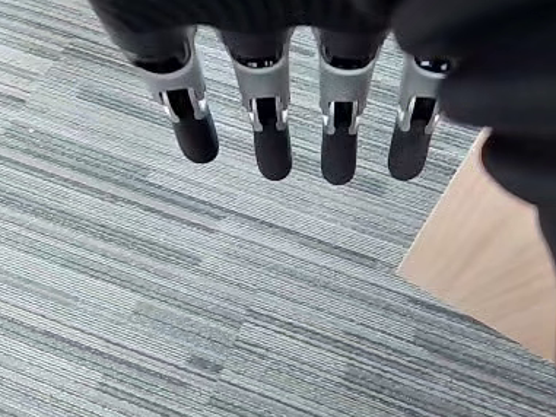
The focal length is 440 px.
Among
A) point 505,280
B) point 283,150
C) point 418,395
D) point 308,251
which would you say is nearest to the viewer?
point 283,150

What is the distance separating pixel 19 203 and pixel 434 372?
642mm

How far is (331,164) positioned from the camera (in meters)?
0.178

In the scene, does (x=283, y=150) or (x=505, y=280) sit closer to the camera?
(x=283, y=150)

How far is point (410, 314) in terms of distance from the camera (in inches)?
23.23

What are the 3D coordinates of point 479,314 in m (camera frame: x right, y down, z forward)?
(0.244, 0.127, 0.505)

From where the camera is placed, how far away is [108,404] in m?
0.559

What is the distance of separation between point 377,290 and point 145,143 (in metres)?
0.432

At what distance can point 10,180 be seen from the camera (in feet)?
2.370

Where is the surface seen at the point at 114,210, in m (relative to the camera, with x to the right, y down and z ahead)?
(-0.239, 0.006, 0.689)

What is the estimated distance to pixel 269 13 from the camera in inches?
3.01

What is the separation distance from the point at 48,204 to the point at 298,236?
372 millimetres

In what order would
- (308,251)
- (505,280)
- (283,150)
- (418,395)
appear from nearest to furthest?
(283,150) → (505,280) → (418,395) → (308,251)

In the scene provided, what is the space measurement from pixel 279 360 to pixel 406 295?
0.654ft

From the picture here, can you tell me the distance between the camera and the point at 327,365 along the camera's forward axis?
56.5 cm

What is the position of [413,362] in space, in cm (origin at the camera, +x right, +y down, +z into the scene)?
(18.1, 20.5, 56.0)

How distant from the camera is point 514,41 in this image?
4.5 cm

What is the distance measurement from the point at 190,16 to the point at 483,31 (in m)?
0.050

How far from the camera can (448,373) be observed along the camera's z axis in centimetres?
55.0

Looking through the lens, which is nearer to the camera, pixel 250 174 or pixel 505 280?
pixel 505 280

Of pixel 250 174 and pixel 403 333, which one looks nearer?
pixel 403 333

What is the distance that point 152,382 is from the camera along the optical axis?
56.8 cm

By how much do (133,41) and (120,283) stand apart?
0.592 meters
